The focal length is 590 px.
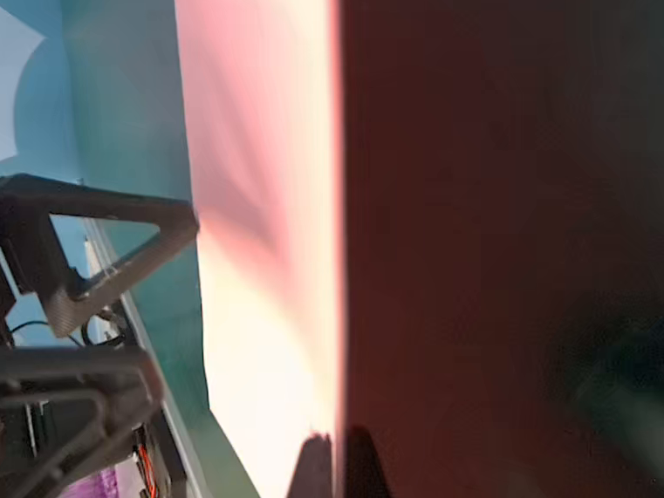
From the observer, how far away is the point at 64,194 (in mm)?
231

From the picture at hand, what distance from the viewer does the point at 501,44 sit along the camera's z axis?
83 mm

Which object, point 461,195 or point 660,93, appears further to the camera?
point 461,195

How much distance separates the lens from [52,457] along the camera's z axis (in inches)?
5.93

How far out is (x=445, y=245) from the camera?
107 millimetres

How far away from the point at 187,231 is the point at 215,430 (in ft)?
0.372

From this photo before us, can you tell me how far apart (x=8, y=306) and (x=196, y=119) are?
103mm

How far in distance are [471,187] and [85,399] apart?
0.103 meters

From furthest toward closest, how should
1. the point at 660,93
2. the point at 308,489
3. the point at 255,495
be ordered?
the point at 255,495 → the point at 308,489 → the point at 660,93

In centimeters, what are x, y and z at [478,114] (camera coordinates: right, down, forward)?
(2.3, -2.0, 9.1)

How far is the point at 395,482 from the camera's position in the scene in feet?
0.475

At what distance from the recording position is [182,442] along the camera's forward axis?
388mm

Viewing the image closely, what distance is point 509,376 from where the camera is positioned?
10.1 cm

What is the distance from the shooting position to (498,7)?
0.268ft

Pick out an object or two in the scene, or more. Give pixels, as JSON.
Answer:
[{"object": "mat", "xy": [256, 155]}]

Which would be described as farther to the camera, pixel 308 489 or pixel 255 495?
pixel 255 495

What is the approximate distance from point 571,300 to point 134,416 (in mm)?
108

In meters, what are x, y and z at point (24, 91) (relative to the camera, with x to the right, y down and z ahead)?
(-0.331, -0.161, 0.607)
